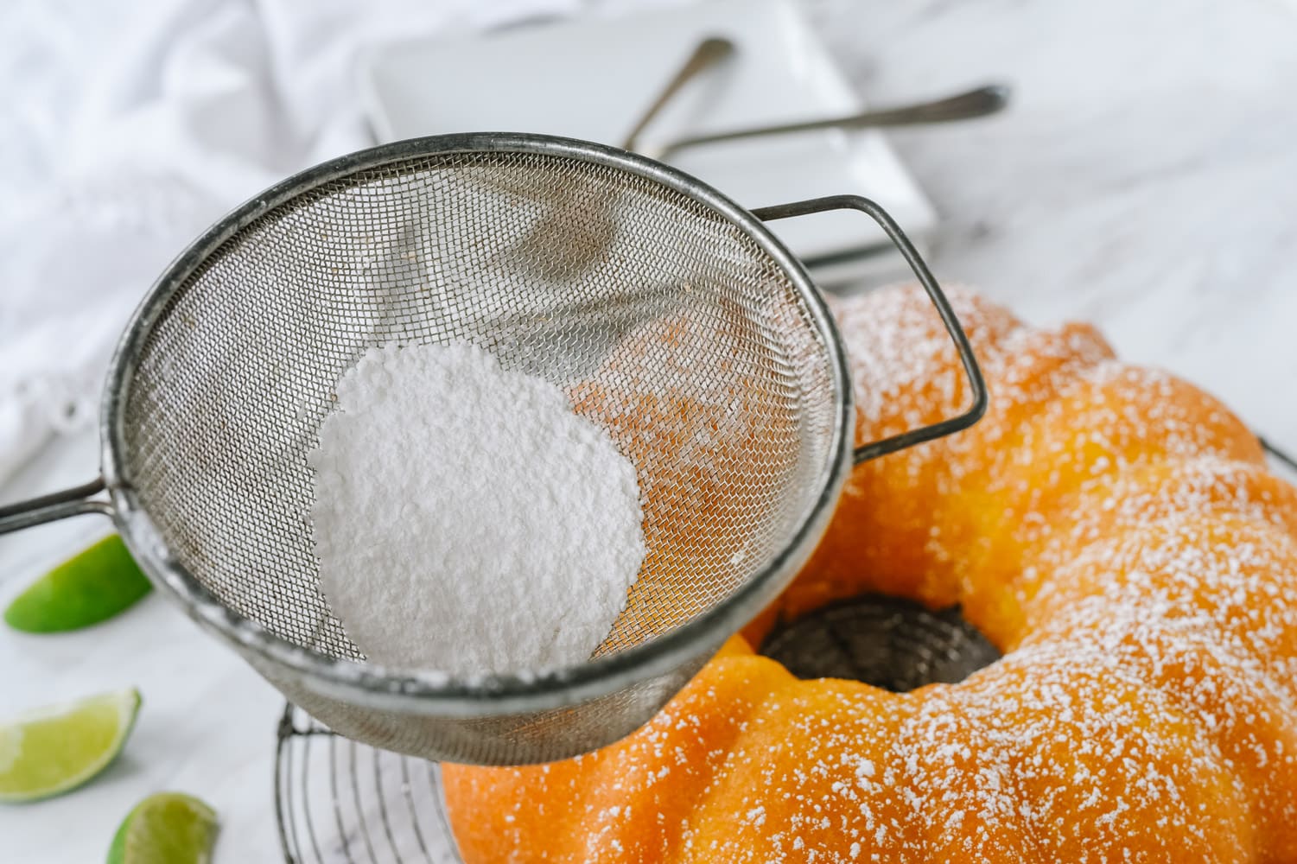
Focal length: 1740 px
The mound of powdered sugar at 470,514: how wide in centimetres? About 7.3 cm across.
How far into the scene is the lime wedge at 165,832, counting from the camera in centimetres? Depth: 45.0 cm.
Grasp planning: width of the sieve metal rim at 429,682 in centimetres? Around 14.6 cm, I'd say.
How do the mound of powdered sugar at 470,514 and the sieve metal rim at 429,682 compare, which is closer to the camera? It looks like the sieve metal rim is nearer.
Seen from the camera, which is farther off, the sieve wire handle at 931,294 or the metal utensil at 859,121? That's the metal utensil.
